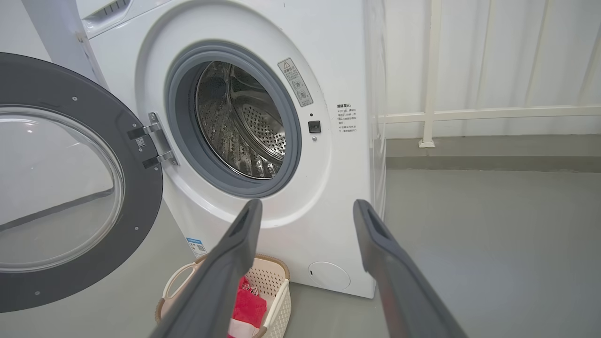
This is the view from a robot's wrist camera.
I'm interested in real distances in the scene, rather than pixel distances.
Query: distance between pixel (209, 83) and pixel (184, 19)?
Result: That's roughly 220 mm.
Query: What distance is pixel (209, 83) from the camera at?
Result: 611 mm, roughly.
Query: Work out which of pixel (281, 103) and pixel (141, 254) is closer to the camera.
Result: Pixel (281, 103) is closer to the camera.
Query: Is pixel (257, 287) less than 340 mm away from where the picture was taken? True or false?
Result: False
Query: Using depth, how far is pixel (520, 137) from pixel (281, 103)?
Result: ~1133 mm
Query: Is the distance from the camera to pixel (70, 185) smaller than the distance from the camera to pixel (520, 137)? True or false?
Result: True
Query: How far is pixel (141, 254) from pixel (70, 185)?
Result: Roughly 555 mm in a straight line.
